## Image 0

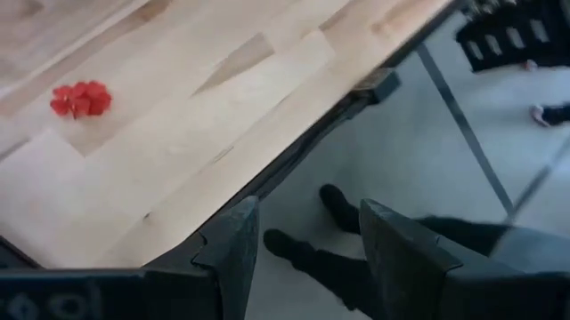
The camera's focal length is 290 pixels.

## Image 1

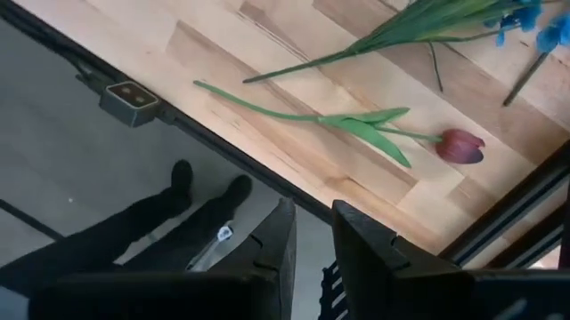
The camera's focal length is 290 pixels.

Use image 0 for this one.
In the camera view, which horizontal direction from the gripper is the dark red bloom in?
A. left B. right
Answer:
A
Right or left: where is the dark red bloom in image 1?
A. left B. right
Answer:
B
